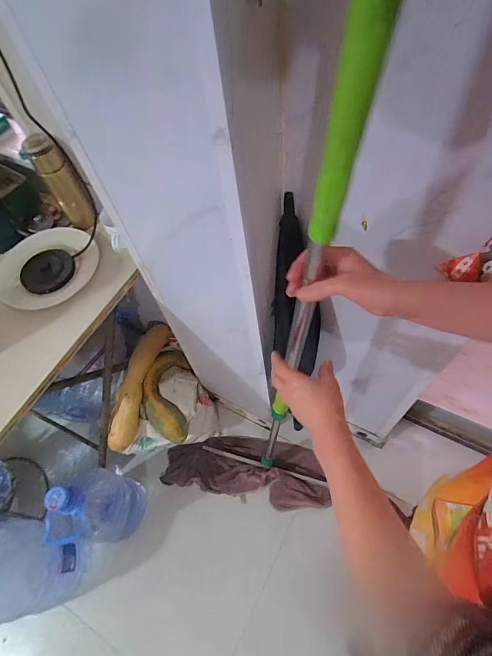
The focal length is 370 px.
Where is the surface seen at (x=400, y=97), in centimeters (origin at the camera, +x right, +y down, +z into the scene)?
(17.4, -26.0, 41.6)

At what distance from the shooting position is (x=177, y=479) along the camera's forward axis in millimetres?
1341

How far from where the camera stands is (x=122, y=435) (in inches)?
50.07

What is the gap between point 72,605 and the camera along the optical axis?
1191mm

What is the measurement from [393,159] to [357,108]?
0.777 ft

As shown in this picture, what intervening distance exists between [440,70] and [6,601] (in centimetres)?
144.5

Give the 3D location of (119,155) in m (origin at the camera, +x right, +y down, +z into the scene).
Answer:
(-0.190, -0.259, 0.555)

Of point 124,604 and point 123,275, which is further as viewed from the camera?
point 124,604

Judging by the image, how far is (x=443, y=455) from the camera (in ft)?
4.479

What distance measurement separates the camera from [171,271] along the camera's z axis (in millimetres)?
772

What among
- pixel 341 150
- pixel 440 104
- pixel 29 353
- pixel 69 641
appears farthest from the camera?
pixel 69 641

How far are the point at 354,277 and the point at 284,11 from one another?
0.921ft

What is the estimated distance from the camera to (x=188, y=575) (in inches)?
48.39

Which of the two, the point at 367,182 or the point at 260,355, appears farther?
the point at 260,355

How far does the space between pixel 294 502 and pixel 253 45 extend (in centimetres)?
124.8

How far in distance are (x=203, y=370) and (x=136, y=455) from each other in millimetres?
455

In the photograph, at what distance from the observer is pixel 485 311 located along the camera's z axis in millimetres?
424

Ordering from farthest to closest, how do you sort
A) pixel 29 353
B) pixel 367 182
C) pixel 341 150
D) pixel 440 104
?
pixel 29 353
pixel 367 182
pixel 440 104
pixel 341 150

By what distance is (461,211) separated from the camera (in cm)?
48.1

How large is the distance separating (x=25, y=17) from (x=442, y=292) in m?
0.571

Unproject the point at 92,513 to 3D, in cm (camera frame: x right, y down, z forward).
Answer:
(-49.1, 59.3, 118.3)

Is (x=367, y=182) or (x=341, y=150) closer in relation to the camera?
(x=341, y=150)

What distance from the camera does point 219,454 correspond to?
1.393 meters
